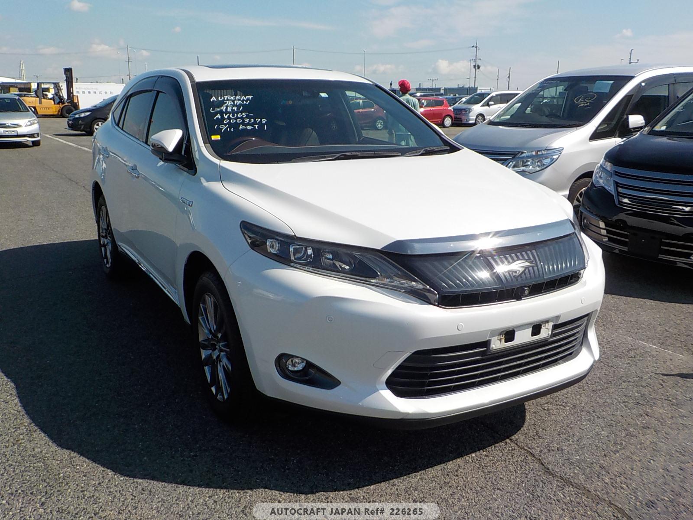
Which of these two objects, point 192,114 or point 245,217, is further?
point 192,114

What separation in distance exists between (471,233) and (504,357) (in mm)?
528

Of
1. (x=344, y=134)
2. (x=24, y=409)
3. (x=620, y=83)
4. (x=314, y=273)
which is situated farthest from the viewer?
(x=620, y=83)

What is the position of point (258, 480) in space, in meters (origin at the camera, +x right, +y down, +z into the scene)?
(-0.37, 0.93, 2.71)

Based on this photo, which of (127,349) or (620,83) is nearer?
(127,349)

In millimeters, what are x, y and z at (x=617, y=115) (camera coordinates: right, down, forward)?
(3084, -1639, 7336)

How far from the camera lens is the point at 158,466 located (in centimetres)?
279

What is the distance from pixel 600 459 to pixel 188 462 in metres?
1.81

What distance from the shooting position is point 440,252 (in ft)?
8.30

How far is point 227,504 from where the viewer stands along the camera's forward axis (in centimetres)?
255

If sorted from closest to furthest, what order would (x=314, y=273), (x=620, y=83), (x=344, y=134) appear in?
(x=314, y=273) → (x=344, y=134) → (x=620, y=83)

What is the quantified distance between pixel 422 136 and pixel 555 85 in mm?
4722

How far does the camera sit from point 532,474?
9.01ft

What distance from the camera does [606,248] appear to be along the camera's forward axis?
5539 millimetres

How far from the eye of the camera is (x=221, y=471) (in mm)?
2762

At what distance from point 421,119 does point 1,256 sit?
440cm

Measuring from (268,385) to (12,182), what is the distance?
35.2 feet

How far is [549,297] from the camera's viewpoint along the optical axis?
2.69 m

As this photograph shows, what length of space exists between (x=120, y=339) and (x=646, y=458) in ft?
10.3

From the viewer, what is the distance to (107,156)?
5.03 m

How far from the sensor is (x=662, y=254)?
5.12 m

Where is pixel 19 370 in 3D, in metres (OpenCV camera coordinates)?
(-1.89, 0.64, 3.73)

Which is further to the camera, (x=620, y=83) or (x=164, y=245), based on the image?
(x=620, y=83)
